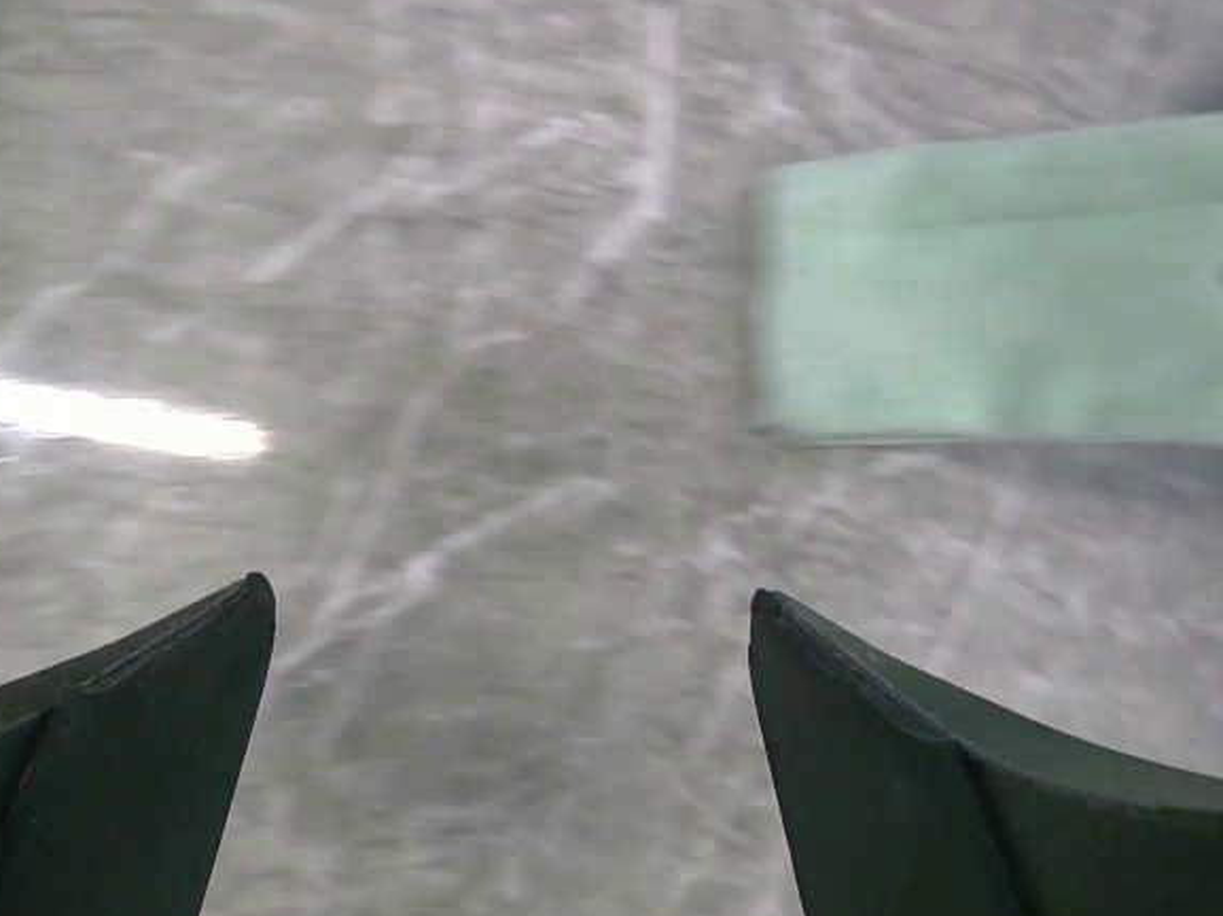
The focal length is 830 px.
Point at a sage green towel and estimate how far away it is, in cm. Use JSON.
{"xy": [984, 289], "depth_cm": 34.5}
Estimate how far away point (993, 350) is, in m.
0.347
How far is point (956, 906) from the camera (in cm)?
7.5
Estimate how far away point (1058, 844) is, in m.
0.061
